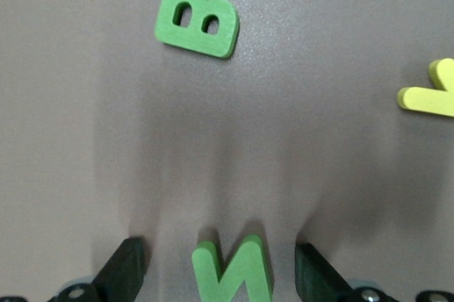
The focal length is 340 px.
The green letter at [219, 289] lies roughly 2.5 cm from the fingertips.
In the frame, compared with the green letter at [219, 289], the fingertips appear higher.
